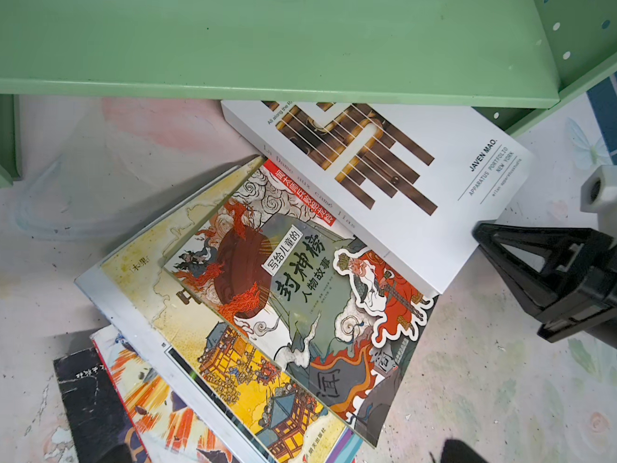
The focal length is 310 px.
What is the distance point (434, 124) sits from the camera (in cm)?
34.2

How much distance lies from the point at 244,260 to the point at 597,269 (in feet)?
0.843

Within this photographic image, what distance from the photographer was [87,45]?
0.193 meters

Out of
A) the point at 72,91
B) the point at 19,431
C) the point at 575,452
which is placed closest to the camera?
the point at 72,91

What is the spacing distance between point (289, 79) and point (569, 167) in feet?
1.646

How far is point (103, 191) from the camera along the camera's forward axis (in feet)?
0.948

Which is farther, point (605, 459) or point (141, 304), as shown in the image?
point (605, 459)

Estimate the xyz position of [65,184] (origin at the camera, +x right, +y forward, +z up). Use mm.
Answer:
(-224, 280, 40)

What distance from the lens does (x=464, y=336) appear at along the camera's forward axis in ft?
1.216

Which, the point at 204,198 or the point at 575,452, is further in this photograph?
the point at 575,452

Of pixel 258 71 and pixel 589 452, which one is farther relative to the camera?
pixel 589 452

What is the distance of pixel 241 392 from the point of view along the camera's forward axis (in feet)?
0.773

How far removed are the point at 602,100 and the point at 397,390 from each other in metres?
0.653

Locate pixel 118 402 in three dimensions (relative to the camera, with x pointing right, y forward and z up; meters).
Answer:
(-0.149, 0.221, -0.124)

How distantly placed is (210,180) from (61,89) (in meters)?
0.150

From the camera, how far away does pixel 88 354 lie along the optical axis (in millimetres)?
224

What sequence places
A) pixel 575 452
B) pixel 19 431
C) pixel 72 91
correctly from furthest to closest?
1. pixel 575 452
2. pixel 19 431
3. pixel 72 91

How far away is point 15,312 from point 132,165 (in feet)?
0.509

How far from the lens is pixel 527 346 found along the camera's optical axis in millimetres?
396

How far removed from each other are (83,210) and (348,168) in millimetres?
250

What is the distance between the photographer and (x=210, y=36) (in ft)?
0.736

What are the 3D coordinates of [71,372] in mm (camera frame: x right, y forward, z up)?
(-180, 215, -99)

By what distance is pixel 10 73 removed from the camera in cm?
17.3
